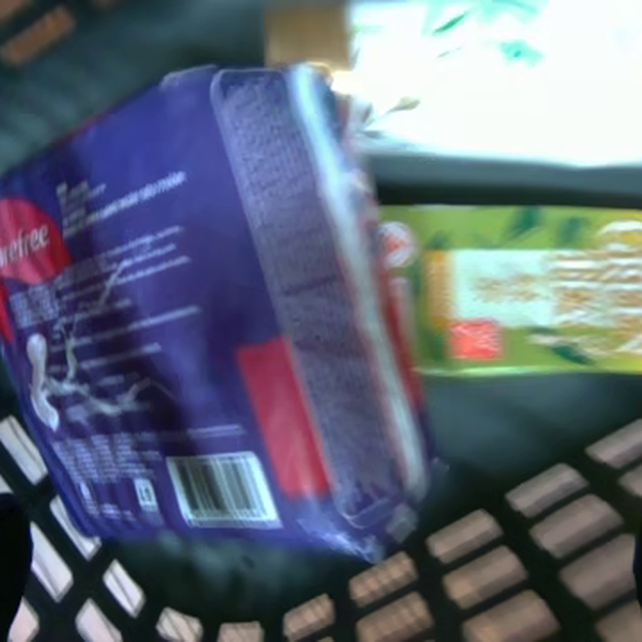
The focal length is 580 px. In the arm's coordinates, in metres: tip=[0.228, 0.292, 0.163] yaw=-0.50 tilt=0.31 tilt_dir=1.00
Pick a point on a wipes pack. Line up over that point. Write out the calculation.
Wipes pack: pixel (172, 241)
Where the gripper would land: (316, 434)
Offset right in the picture: about -0.035 m
Offset up in the picture: about 0.046 m
Picture right, in the arm's axes = (cos(yaw), sin(yaw)) = (cos(-0.50), sin(-0.50)) = (0.878, -0.479)
Picture up, in the arm's axes = (-sin(yaw), cos(yaw)) = (0.479, 0.878)
Move = offset right * picture right + offset up * picture up = -0.035 * (0.878, -0.479) + 0.046 * (0.479, 0.878) = (-0.009, 0.057) m
New position = tip + move = (0.228, 0.292) + (-0.009, 0.057) = (0.219, 0.349) m
Distance to move = sqrt((-0.009)^2 + 0.057^2) = 0.058 m
Lined up to begin with (within 0.02 m)? 0.058 >= 0.02, so no
